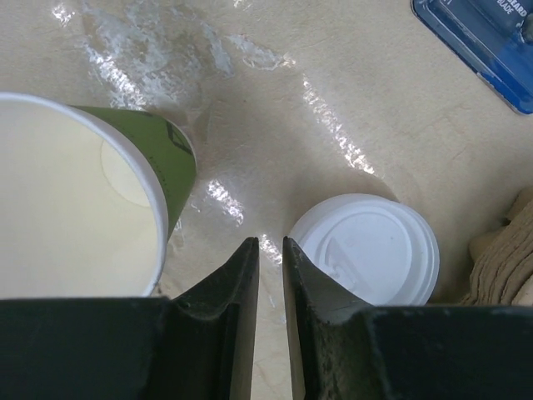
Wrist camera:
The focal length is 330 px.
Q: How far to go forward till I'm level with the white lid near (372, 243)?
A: Approx. 2.9 cm
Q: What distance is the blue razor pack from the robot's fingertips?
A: Approx. 17.4 cm
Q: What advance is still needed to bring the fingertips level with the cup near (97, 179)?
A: Approx. 6.0 cm
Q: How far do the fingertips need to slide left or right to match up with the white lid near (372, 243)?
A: 6.3 cm to the right
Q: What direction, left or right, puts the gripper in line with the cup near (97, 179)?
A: Left
